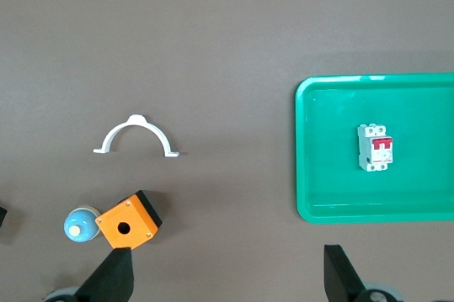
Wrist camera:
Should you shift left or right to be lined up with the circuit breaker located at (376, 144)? Right!
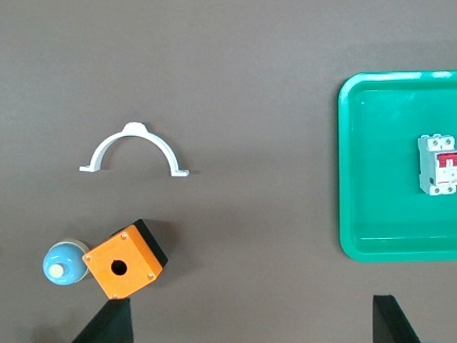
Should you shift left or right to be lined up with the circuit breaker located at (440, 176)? Right!
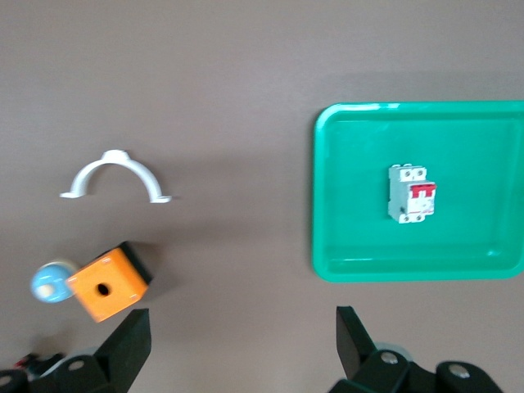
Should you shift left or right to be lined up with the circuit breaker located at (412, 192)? Right!
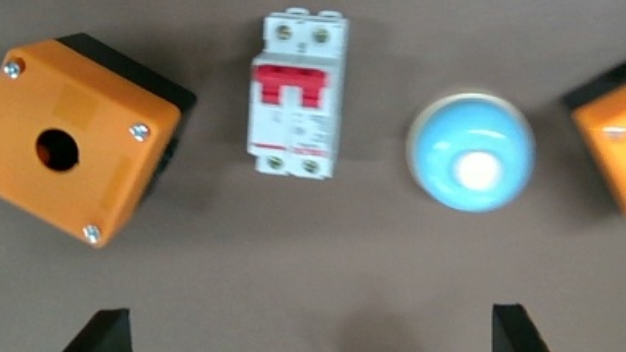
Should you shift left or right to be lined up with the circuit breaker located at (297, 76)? Left!
